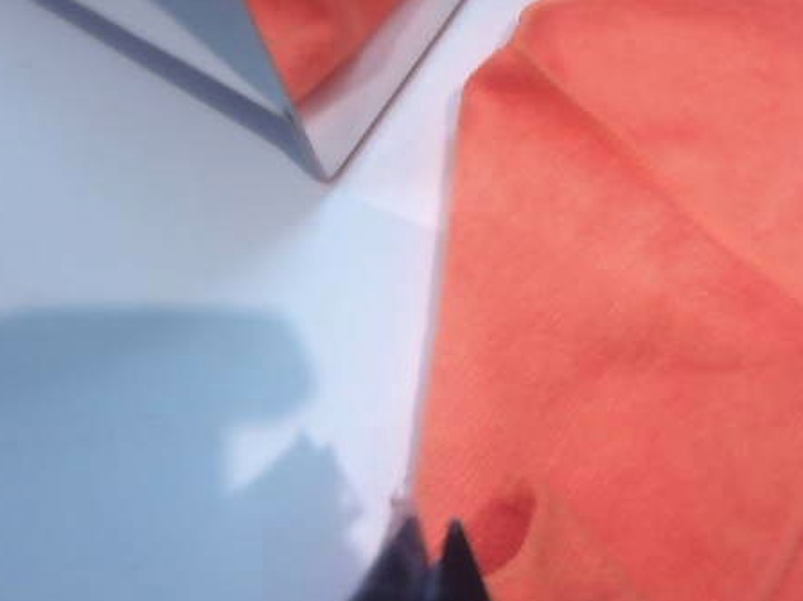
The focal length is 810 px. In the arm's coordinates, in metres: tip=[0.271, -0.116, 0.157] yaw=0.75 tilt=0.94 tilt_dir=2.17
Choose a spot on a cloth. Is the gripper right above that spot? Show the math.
Cloth: at (741, 418)
Going straight down, the gripper lands at: (370, 570)
Offset right in the image ≈ 0.100 m
Offset up in the image ≈ 0.041 m
Image right, in the arm's axes = (cos(yaw), sin(yaw)) = (cos(0.75), sin(0.75)) = (0.732, 0.682)
Image up, in the arm's axes = (-sin(yaw), cos(yaw)) = (-0.682, 0.732)
Move = offset right · image right + offset up · image up = 0.100 · (0.732, 0.682) + 0.041 · (-0.682, 0.732) = (0.045, 0.098) m
Target = tip + move = (0.271, -0.116) + (0.045, 0.098) = (0.316, -0.018) m
Length of the move = √(0.045² + 0.098²) = 0.108 m
Lined up (within 0.02 m)? 0.108 ≥ 0.02, so no
